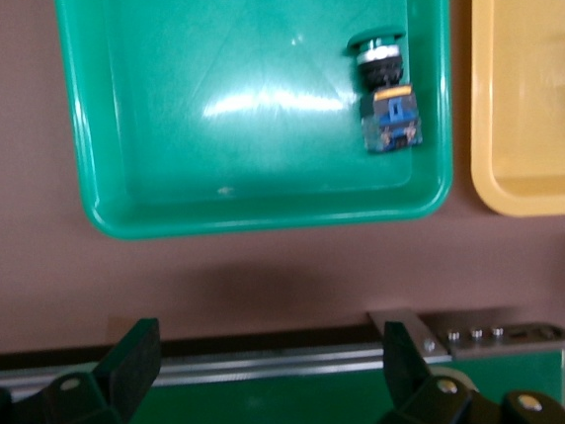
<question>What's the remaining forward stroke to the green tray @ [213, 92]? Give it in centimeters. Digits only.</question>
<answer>12.3</answer>
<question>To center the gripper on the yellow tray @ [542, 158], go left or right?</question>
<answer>right</answer>
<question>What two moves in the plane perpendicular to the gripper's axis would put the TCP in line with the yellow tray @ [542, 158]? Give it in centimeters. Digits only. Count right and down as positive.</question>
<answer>[19.6, -7.1]</answer>
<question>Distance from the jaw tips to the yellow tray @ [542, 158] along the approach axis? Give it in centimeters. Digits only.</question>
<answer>13.2</answer>
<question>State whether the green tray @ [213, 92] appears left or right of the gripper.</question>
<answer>left</answer>
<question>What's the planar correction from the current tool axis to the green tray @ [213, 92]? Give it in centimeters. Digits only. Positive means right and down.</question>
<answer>[-5.0, -11.8]</answer>
